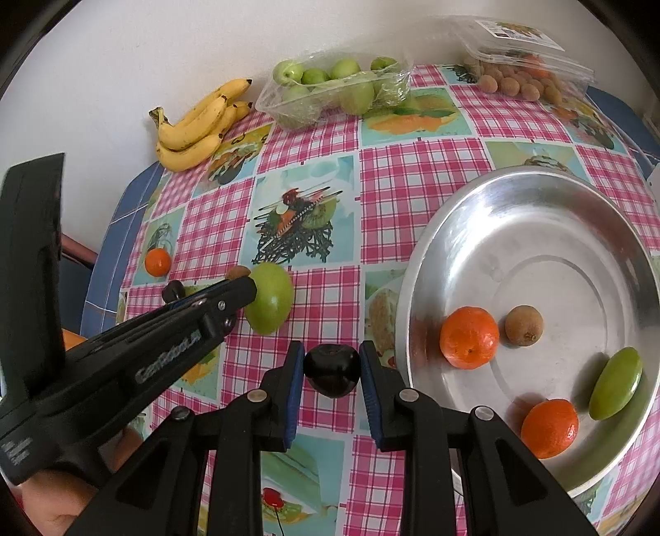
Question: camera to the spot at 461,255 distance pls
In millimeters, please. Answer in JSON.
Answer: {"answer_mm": 161}

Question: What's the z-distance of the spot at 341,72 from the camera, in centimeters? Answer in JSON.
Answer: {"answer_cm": 25}

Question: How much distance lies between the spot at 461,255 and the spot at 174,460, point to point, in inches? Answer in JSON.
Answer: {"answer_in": 7}

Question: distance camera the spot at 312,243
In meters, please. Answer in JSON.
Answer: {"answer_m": 0.22}

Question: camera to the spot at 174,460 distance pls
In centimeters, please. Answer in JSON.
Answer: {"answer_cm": 4}

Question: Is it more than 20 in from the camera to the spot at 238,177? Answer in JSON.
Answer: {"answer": false}

